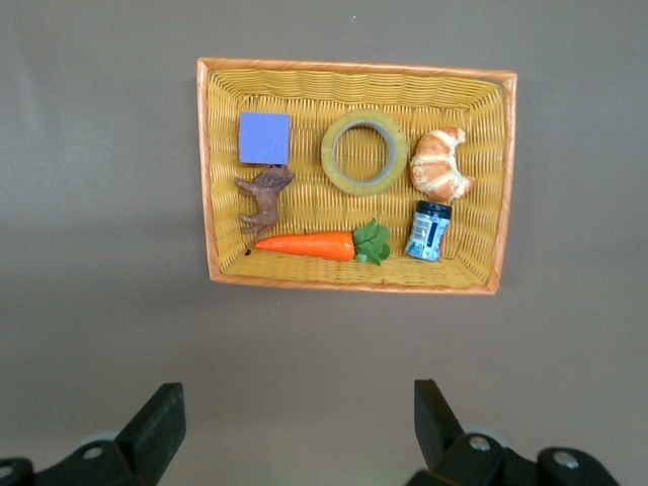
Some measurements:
| Distance (the tape at (329, 152), point (274, 390)) (inches) | 14.9 |
| range to the tape at (329, 152) (inches) | 19.9 |
| farther of the yellow basket at (354, 66) and point (464, 330) | point (464, 330) |
| deeper of point (282, 432) and point (538, 38) | point (282, 432) |
| point (274, 390) distance from lens (inches) | 24.5 |
| depth at point (570, 72) (inches) | 21.0 |
